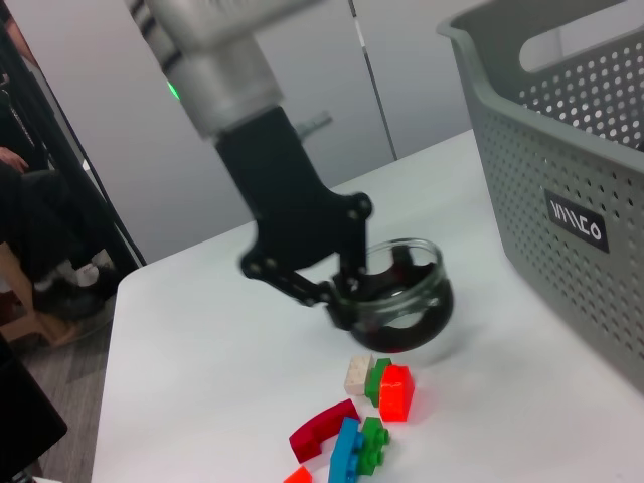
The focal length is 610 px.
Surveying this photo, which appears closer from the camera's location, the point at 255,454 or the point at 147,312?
the point at 255,454

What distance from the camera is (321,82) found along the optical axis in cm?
82.6

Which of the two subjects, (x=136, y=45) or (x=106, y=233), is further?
(x=106, y=233)

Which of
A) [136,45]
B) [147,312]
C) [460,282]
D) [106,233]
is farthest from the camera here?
[106,233]

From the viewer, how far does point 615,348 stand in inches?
13.67

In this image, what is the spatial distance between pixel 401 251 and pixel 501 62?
0.534 feet

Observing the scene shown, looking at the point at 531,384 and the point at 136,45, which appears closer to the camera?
the point at 531,384

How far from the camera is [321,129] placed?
85.7 cm

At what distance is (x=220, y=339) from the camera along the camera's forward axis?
1.790 feet

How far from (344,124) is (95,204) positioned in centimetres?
48.9

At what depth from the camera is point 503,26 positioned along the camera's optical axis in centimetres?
45.3

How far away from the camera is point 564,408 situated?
358 millimetres

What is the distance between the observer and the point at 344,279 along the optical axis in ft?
1.388

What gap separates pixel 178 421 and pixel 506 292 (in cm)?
26.8

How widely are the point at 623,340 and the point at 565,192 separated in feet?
0.283

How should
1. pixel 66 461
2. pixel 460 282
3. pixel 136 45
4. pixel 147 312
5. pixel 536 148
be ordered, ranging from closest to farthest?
pixel 536 148, pixel 460 282, pixel 147 312, pixel 136 45, pixel 66 461

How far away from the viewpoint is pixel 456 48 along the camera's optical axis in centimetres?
39.9

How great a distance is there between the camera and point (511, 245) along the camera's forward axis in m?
0.457

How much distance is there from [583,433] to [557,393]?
3.2 cm

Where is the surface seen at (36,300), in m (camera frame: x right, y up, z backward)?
(-1.008, -0.192, -2.128)

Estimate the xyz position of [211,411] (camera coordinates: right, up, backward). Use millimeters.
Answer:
(-88, -126, -463)

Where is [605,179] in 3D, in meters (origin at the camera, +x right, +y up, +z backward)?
(0.129, 0.030, -0.287)

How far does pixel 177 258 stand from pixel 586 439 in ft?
1.692
